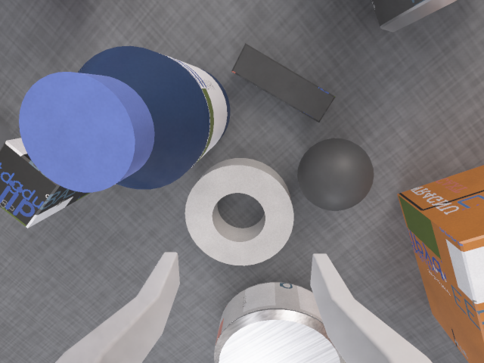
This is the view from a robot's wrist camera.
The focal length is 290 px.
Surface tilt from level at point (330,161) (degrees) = 38
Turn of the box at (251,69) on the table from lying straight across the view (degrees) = 29
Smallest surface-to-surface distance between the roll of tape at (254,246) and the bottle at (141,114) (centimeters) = 1.1
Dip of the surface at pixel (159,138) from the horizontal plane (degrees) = 60
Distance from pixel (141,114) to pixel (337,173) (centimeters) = 9.8
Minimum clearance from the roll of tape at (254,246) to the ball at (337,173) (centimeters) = 0.8
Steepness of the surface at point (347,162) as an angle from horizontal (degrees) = 34
